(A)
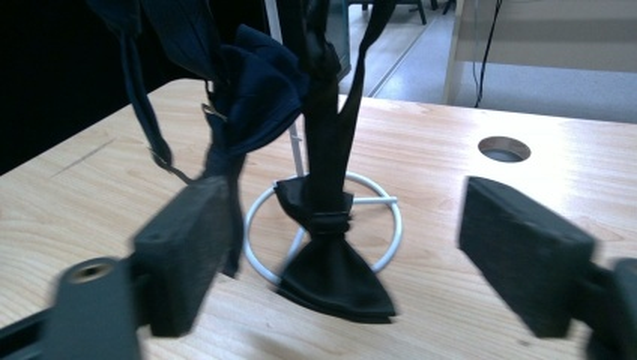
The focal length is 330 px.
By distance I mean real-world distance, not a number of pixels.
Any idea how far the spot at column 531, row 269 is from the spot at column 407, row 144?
~304 millimetres

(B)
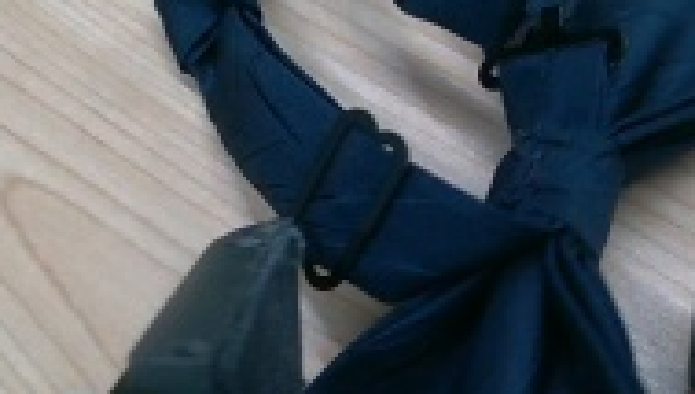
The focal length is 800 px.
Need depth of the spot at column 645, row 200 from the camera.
Close to 117 millimetres.

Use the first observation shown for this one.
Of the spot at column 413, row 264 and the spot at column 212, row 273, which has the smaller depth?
That's the spot at column 212, row 273.

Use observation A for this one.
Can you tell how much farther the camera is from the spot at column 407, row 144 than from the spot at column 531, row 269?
The spot at column 407, row 144 is farther by 294 millimetres.

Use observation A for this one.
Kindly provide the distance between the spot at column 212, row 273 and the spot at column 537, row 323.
Roughly 75 millimetres.

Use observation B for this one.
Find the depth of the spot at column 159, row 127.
Approximately 144 millimetres.

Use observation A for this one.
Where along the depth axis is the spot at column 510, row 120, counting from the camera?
It's roughly 382 millimetres from the lens.

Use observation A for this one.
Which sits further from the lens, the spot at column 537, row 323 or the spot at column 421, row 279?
The spot at column 421, row 279.

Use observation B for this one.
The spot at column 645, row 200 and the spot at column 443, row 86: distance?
Approximately 40 millimetres.

